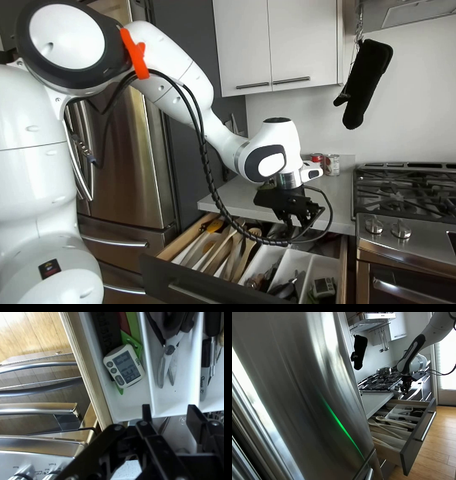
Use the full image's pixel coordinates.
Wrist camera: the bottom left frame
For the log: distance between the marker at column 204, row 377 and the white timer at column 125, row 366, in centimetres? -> Approximately 16.3 centimetres.
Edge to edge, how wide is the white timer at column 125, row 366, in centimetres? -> Looks like 6.3 centimetres.
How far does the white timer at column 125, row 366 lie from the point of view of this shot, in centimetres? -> It's roughly 33.8 centimetres from the lens.
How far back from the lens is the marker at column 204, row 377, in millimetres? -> Estimated at 352 millimetres.
